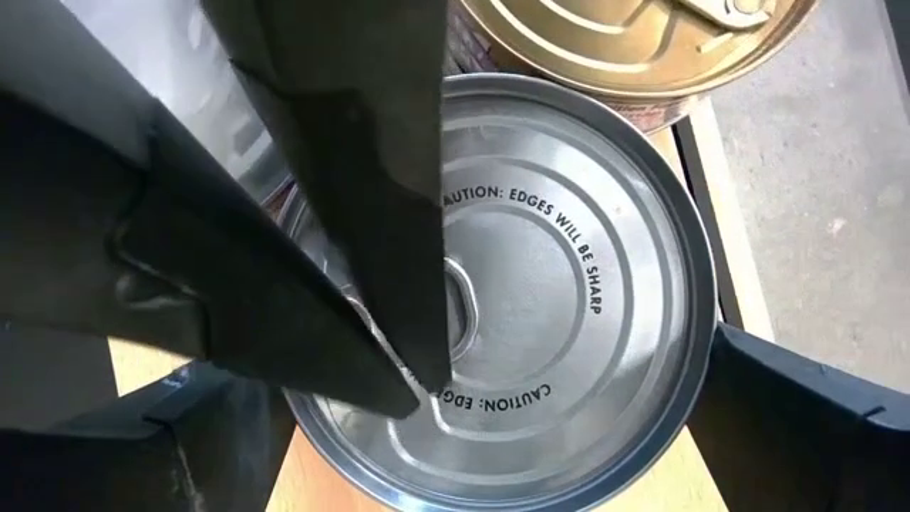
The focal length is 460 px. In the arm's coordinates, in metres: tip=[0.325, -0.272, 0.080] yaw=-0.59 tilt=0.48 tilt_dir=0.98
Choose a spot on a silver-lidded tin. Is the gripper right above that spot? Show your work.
Silver-lidded tin: pixel (569, 256)
Where the gripper would land: (499, 335)
Gap right in the image ≈ 0.012 m
Gap up in the image ≈ 0.016 m
Image right, in the arm's axes = (cos(yaw), sin(yaw)) = (cos(-0.59), sin(-0.59)) = (0.831, -0.556)
Image up, in the arm's axes = (-sin(yaw), cos(yaw)) = (0.556, 0.831)
Move = gap right * image right + gap up * image up = 0.012 * (0.831, -0.556) + 0.016 * (0.556, 0.831) = (0.019, 0.007) m
Goal = tip + move = (0.325, -0.272) + (0.019, 0.007) = (0.344, -0.265) m
Distance to move = sqrt(0.019^2 + 0.007^2) = 0.02025 m
Lined up (within 0.02 m)? 0.02025 >= 0.02, so no
